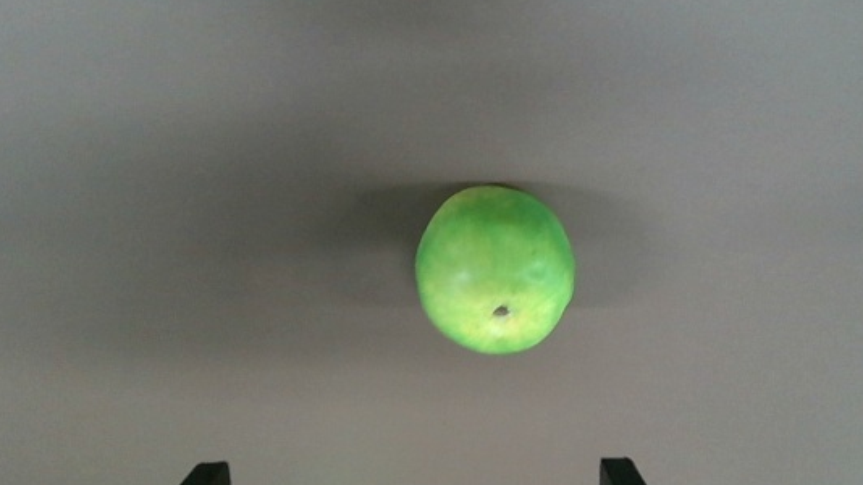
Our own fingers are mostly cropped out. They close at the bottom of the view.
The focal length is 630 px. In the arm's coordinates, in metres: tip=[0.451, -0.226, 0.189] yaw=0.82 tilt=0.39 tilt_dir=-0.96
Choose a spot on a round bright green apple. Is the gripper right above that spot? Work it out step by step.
Round bright green apple: at (495, 265)
Spot straight below the gripper: (458, 213)
Gap right in the picture ≈ 0.019 m
Gap up in the picture ≈ -0.015 m
Picture right, in the arm's axes = (cos(yaw), sin(yaw)) = (cos(0.82), sin(0.82)) = (0.682, 0.731)
Picture up, in the arm's axes = (-sin(yaw), cos(yaw)) = (-0.731, 0.682)
Move = gap right · picture right + gap up · picture up = 0.019 · (0.682, 0.731) + (-0.015) · (-0.731, 0.682) = (0.024, 0.004) m
Target = tip + move = (0.451, -0.226) + (0.024, 0.004) = (0.475, -0.222) m
Distance to move = √(0.024² + 0.004²) = 0.024 m
Lined up (within 0.02 m)? 0.024 ≥ 0.02, so no
